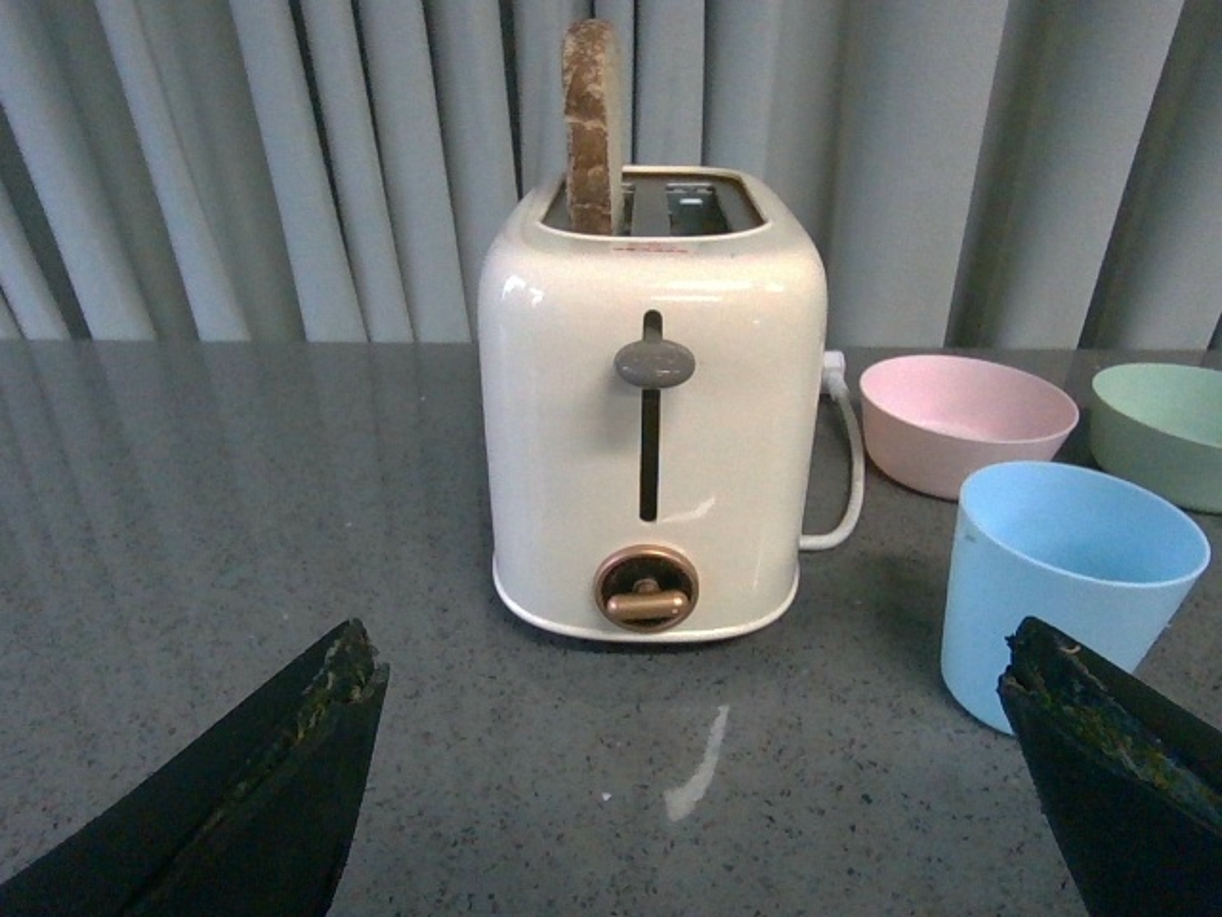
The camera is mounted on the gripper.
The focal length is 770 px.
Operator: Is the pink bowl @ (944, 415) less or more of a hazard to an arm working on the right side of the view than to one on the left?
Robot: More
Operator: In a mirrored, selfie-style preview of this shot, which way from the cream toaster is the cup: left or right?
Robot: Left
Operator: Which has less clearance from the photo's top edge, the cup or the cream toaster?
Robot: The cream toaster
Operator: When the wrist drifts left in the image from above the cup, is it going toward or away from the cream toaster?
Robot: Toward
